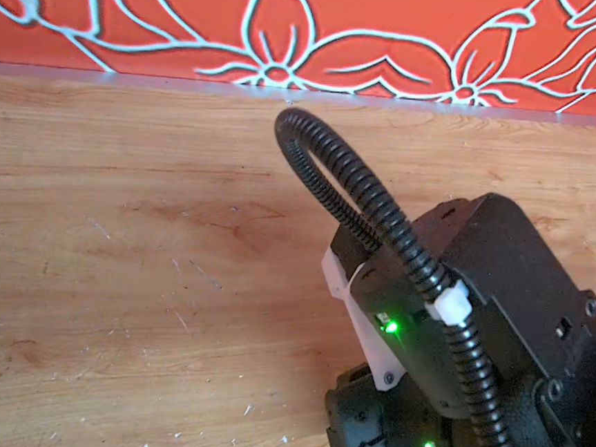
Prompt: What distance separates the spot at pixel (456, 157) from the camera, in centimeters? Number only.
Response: 50.3

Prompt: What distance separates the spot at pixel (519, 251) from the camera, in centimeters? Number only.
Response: 14.0

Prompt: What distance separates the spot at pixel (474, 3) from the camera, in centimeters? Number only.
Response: 47.3

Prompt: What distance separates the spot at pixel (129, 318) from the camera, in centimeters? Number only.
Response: 36.8

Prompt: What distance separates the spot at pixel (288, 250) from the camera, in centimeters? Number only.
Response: 41.4

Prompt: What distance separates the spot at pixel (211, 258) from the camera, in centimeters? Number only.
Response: 40.2

